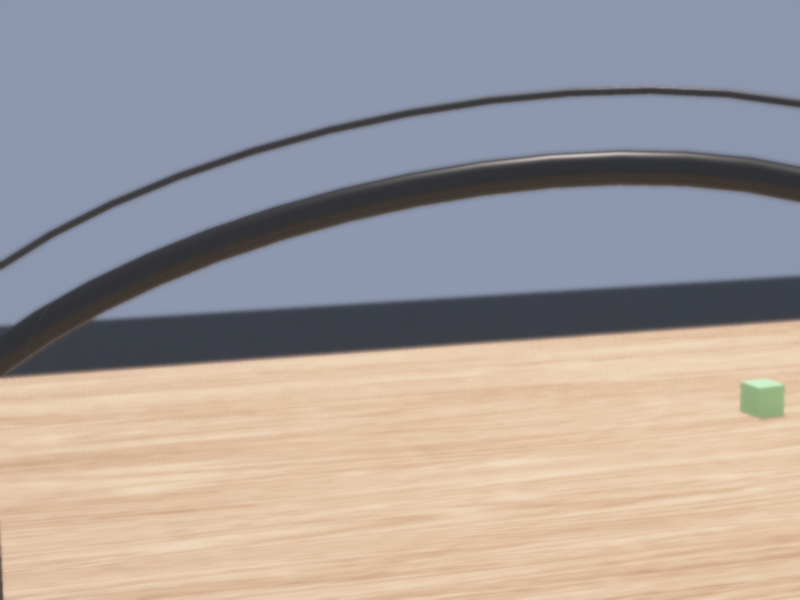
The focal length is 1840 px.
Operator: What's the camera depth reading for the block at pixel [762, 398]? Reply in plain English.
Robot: Somewhere near 102.7 cm.
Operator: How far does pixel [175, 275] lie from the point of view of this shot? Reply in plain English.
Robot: Its depth is about 64.3 cm.
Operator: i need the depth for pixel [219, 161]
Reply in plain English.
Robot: The depth is 68.7 cm.
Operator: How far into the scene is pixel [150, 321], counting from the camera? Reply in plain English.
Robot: Approximately 510.5 cm.
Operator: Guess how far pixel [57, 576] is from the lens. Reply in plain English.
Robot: Maybe 76.1 cm.
